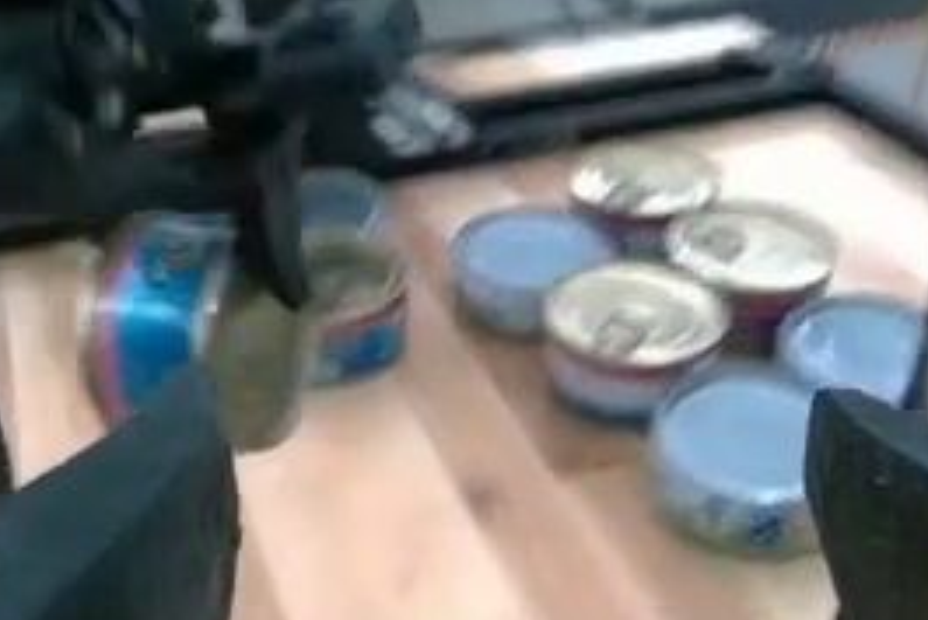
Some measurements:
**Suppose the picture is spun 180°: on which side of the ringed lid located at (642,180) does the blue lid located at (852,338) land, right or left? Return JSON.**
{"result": "left"}

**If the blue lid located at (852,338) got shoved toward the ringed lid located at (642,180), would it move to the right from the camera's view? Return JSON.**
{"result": "no"}

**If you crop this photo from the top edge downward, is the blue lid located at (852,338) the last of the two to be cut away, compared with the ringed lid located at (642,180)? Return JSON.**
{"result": "yes"}

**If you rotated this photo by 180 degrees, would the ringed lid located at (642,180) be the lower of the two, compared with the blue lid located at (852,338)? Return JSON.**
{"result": "yes"}

